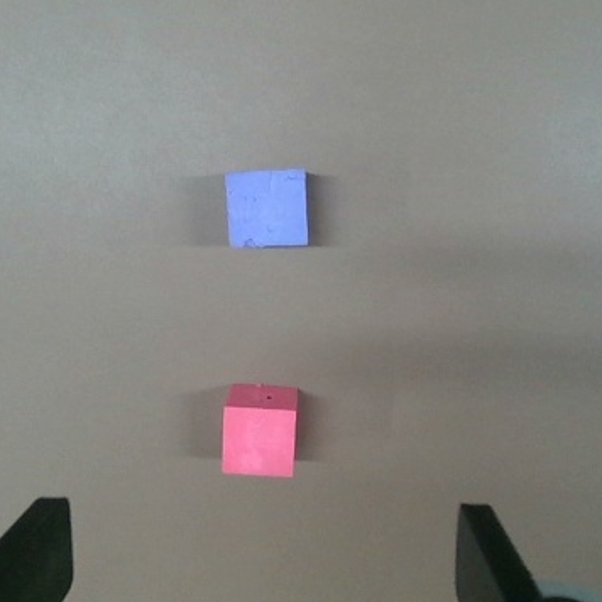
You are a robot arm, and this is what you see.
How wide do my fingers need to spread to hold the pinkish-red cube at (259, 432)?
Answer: roughly 0.061 metres
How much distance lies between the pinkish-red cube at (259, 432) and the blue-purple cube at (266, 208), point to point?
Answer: roughly 0.183 metres
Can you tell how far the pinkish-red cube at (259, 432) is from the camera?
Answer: roughly 0.541 metres
